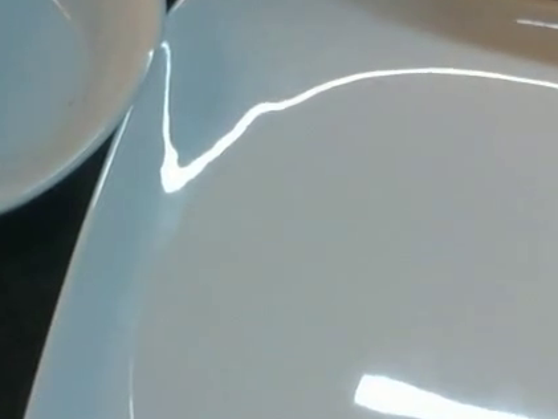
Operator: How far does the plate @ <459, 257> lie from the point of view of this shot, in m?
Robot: It's about 0.387 m away.
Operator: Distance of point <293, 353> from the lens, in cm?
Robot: 38.1 cm, roughly.
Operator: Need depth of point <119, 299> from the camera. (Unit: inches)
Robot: It's 15.4 in away.
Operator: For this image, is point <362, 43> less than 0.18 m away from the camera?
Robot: No
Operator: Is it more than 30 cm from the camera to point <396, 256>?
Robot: Yes
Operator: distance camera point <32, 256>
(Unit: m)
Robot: Somewhere near 0.404 m.
